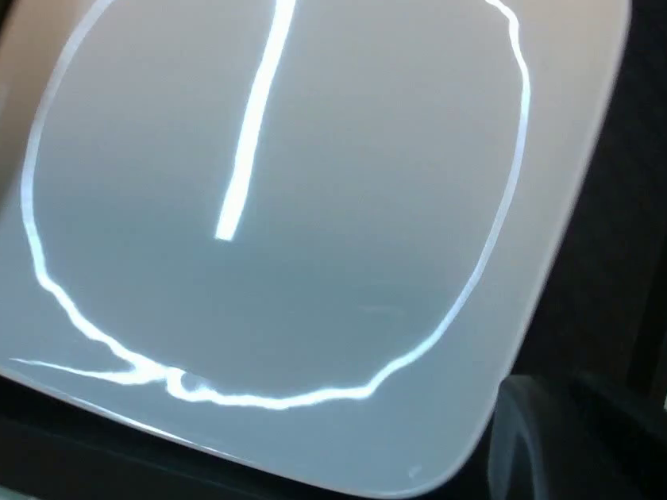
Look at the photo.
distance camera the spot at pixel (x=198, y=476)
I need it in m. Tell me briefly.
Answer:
The depth of the spot at pixel (x=198, y=476) is 0.273 m.
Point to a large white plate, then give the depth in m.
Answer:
(x=276, y=288), 0.292 m
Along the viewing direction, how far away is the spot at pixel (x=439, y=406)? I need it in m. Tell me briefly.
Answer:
Looking through the camera, the spot at pixel (x=439, y=406) is about 0.285 m away.
